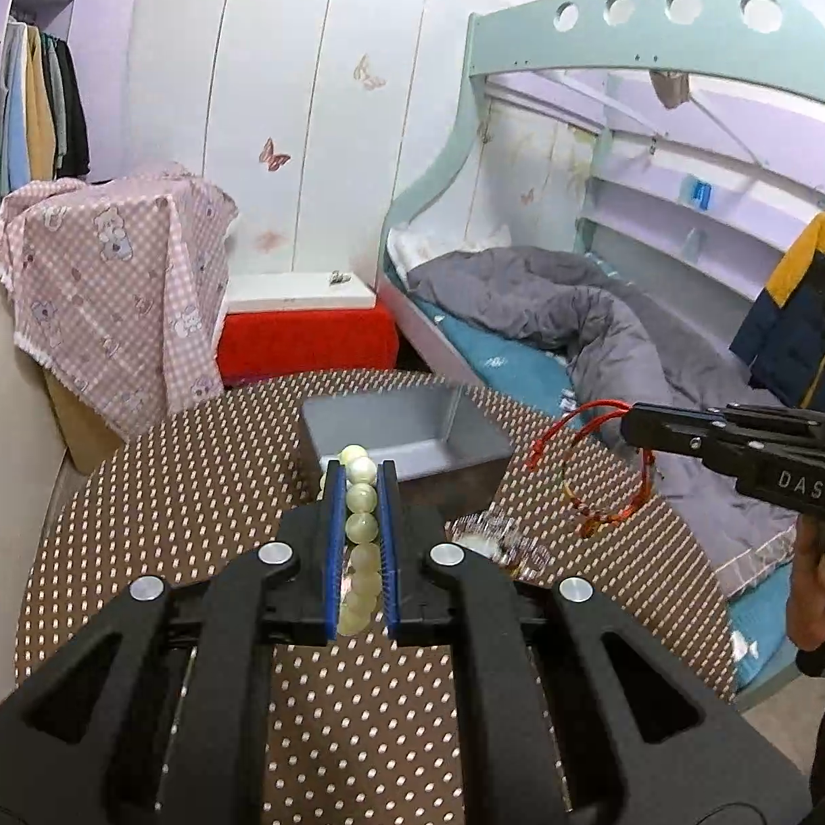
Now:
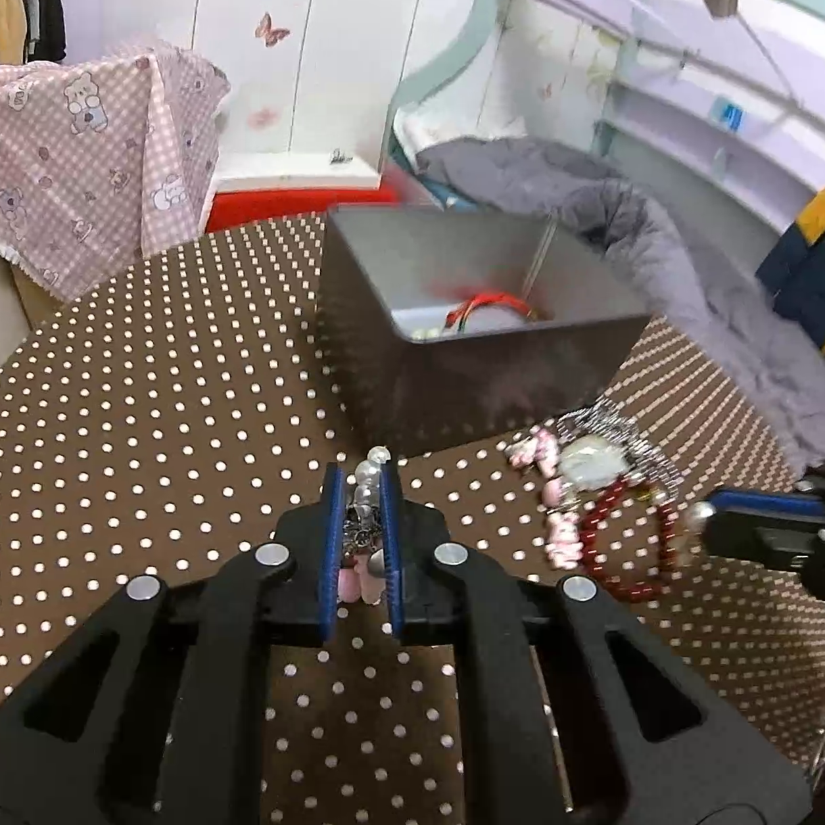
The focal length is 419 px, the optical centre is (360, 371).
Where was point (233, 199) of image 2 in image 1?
[243, 319]
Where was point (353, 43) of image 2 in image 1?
[347, 167]
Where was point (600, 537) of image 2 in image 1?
hidden
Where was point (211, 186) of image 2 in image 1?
[222, 307]
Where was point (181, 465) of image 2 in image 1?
[217, 547]
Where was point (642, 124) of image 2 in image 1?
[620, 216]
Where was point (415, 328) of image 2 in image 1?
[362, 466]
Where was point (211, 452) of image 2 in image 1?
[234, 541]
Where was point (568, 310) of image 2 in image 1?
[469, 448]
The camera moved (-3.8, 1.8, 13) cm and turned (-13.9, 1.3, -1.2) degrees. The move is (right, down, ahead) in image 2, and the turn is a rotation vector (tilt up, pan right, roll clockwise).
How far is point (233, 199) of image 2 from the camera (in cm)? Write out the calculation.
In image 1: (243, 319)
Lens distortion: too large to triangulate
Depth by eye ≈ 118.3 cm
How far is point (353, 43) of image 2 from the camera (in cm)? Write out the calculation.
In image 1: (347, 167)
Lens distortion: too large to triangulate
Depth by eye ≈ 118.7 cm
